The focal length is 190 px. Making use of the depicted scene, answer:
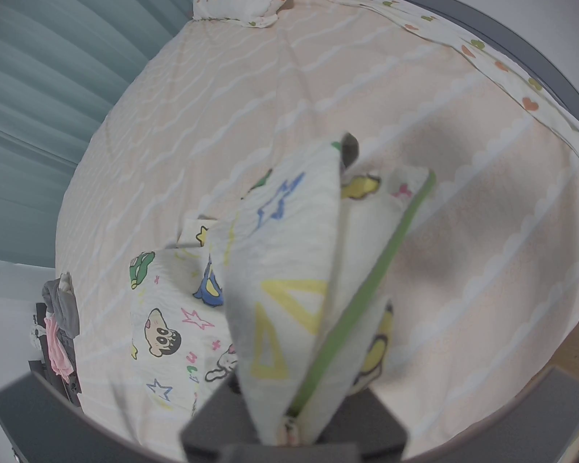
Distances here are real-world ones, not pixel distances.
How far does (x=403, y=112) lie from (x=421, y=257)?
14.1 centimetres

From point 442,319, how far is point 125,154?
638 mm

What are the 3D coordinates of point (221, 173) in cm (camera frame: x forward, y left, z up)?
(20.8, 8.1, 6.8)

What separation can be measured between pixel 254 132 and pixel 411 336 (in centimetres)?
25.3

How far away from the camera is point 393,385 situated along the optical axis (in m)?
0.12

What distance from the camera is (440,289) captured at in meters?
0.12

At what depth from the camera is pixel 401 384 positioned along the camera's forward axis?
0.371 feet

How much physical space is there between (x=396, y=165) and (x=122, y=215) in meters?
0.45

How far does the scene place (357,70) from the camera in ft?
0.57

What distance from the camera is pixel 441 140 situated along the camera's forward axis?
13.4 cm

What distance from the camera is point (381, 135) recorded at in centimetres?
15.4

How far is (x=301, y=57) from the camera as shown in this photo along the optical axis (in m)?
0.20

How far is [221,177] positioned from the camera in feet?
0.68

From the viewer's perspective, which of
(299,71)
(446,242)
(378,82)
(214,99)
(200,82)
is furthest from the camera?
(200,82)

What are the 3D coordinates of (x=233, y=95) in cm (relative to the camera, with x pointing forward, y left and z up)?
(23.0, 8.2, 19.7)

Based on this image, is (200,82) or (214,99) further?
(200,82)

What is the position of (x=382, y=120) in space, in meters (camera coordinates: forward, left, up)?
(0.156, -0.092, 0.109)

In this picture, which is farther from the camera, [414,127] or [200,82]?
[200,82]

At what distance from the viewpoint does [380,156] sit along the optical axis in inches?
5.97

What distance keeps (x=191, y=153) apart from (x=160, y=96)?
321mm

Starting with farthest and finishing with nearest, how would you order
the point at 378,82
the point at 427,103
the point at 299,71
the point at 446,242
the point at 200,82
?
the point at 200,82, the point at 299,71, the point at 378,82, the point at 427,103, the point at 446,242

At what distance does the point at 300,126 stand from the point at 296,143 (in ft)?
0.07
